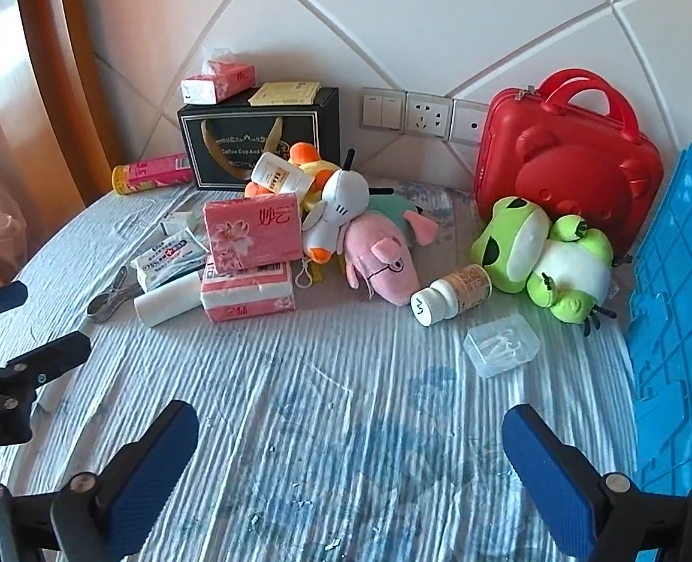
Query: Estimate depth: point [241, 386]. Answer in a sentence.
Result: The depth of point [241, 386] is 0.410 meters.
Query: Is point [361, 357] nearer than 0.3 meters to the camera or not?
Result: No
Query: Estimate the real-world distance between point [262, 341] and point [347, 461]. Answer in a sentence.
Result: The actual distance between point [262, 341] and point [347, 461] is close to 0.186 meters.
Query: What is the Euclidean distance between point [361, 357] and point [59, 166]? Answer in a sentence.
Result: The actual distance between point [361, 357] and point [59, 166] is close to 0.910 meters.
